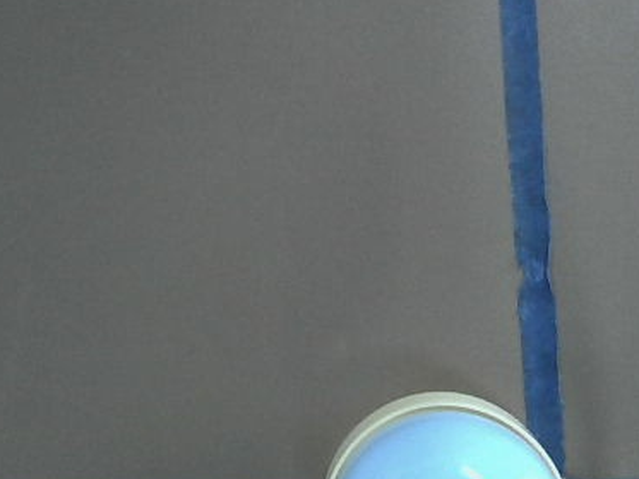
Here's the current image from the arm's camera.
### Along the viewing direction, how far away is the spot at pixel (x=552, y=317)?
215 mm

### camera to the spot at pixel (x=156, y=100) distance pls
224 mm

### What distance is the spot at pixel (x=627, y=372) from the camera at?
213 mm

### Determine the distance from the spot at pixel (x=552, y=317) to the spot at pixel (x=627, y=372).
25 mm

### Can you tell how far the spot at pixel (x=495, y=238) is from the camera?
217 mm

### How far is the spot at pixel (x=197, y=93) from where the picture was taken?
223 mm

